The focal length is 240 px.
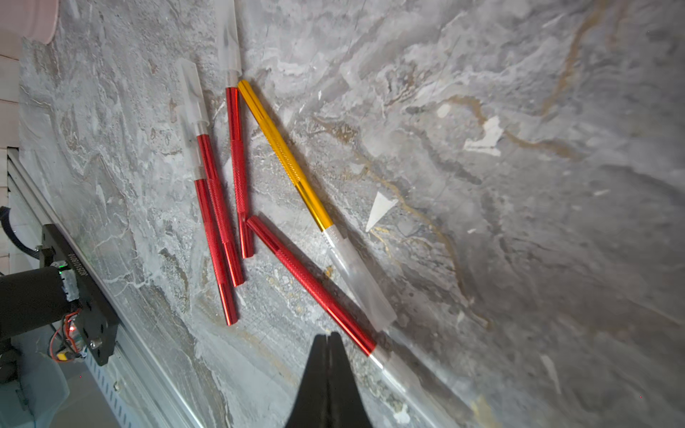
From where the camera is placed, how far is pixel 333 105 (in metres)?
0.12

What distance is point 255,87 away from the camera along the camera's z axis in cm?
14.2

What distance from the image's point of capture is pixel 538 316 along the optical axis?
0.292 ft

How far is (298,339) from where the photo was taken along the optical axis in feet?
0.47

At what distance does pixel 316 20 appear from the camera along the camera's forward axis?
12.0 cm

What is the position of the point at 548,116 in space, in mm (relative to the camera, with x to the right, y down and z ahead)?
(77, -30, 83)

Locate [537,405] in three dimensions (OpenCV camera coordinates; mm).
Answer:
(80, 70, 92)

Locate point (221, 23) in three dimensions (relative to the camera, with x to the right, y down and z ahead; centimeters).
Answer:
(-6.2, -10.1, 13.8)

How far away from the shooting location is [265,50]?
0.446 feet

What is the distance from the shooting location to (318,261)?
132mm

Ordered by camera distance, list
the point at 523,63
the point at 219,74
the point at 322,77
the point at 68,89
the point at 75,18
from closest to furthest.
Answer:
the point at 523,63
the point at 322,77
the point at 219,74
the point at 75,18
the point at 68,89

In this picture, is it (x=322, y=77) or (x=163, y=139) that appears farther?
(x=163, y=139)

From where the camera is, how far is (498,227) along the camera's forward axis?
92mm

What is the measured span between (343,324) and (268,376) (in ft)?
0.26

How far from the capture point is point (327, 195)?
126 millimetres

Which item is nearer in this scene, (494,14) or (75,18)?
(494,14)

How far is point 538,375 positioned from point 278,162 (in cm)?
14.6

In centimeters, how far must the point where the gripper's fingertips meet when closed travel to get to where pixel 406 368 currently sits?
4.6

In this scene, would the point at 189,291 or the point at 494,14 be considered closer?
the point at 494,14

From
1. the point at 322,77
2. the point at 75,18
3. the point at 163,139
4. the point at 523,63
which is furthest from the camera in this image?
the point at 75,18

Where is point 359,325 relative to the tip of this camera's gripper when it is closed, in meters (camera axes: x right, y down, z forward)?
(0.015, 0.004, 0.028)

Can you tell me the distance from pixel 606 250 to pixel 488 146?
0.05 meters

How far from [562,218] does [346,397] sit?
91mm

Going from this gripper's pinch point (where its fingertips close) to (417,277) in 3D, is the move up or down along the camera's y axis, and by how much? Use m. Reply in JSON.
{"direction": "up", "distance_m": 0.023}

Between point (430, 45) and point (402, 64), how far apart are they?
0.01 meters

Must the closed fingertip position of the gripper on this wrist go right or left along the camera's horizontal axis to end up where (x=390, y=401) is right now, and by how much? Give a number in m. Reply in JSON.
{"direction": "right", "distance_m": 0.030}
